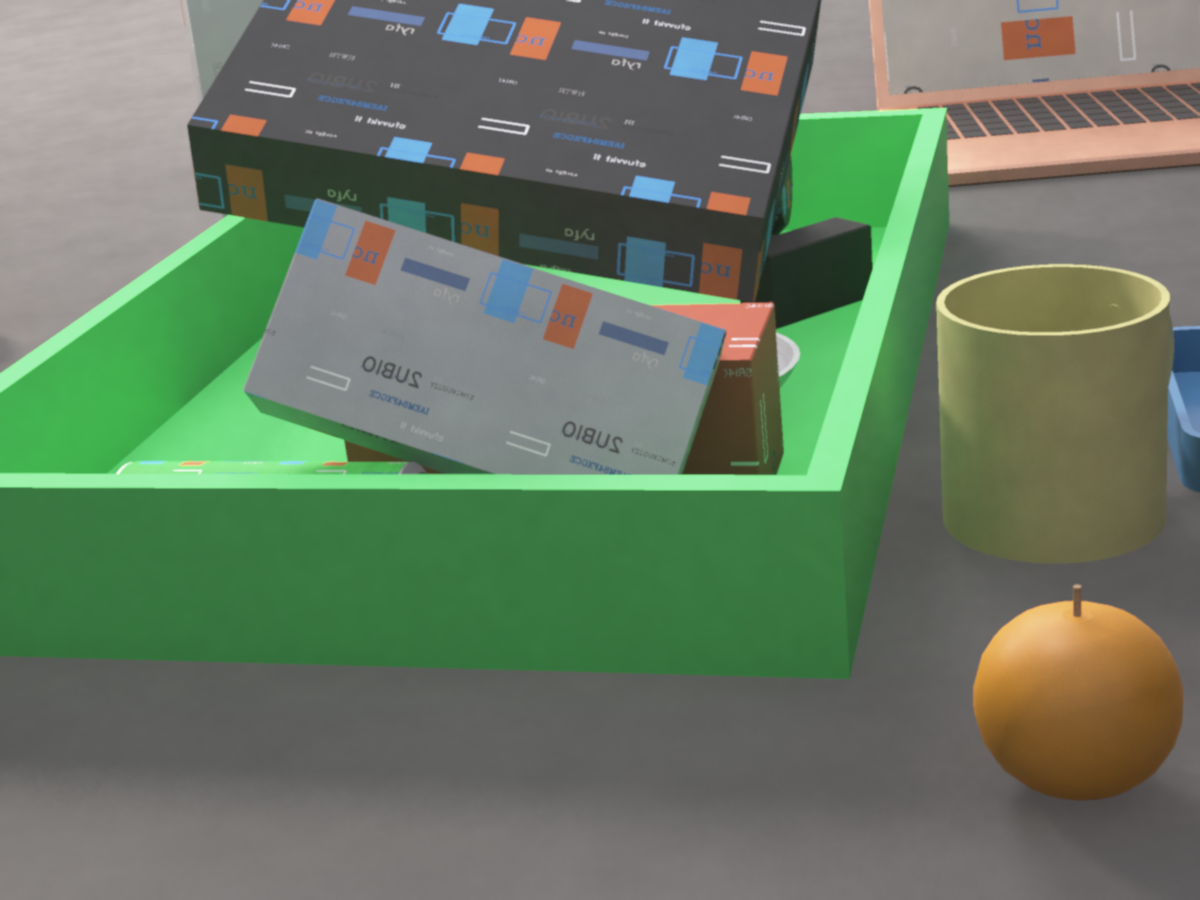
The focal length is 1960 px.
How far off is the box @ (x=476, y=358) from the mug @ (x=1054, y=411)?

22.9 cm

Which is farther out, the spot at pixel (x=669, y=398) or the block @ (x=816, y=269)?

the block @ (x=816, y=269)

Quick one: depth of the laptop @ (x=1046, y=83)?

152.1 cm

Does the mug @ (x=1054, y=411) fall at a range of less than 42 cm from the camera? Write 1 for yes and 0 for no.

0

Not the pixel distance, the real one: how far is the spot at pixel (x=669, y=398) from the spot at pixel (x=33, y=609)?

26.8 cm

